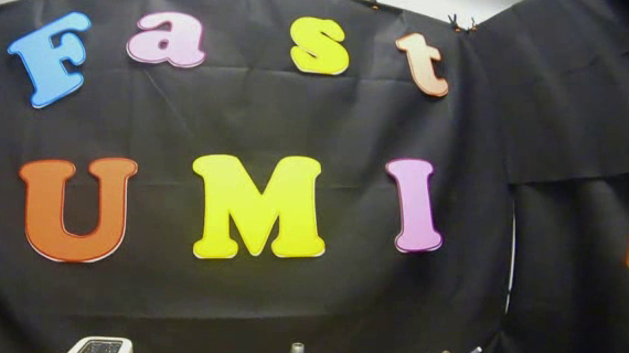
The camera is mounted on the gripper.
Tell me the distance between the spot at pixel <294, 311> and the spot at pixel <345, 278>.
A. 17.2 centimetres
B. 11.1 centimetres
A
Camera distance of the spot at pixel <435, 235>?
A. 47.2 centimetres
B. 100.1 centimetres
B
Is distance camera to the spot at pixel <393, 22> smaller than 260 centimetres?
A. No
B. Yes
B
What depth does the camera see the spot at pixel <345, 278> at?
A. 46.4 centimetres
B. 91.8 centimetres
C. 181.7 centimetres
B
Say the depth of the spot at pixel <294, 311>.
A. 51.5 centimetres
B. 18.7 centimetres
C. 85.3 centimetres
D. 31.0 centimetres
C
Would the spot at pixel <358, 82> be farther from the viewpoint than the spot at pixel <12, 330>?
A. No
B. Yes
B
